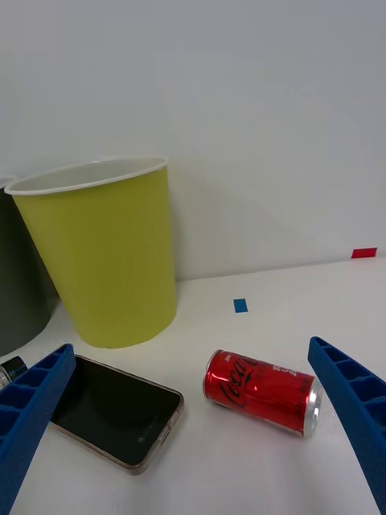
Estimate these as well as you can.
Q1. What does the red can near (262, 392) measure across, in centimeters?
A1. About 5.1 centimeters across.

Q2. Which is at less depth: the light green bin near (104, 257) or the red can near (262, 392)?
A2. The red can sits closer.

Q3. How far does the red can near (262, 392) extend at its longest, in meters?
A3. It's 0.107 meters long.

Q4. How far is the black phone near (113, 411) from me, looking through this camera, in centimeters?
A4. Around 29.5 centimeters.

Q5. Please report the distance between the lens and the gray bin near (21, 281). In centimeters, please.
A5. Somewhere near 45.1 centimeters.

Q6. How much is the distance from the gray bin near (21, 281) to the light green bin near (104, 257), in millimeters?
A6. About 165 millimeters, straight-line.

